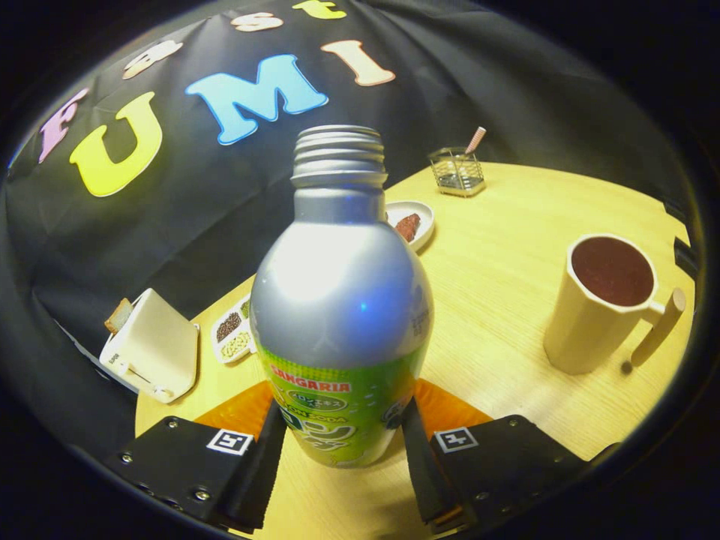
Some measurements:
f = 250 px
Between the aluminium bottle located at (340, 300) and the wooden table located at (502, 247), how far is it? Report lengths in m.
Answer: 0.288
Between the orange coaster located at (236, 409) and the toaster located at (154, 345), how far is it? Report lengths in m.
Answer: 0.251
Between the point at (157, 265) and the point at (403, 195), how far is it? Report lengths in m.
Answer: 0.632
Between the point at (457, 369) and the point at (487, 296), how far is it? Report lengths in m.
Answer: 0.095
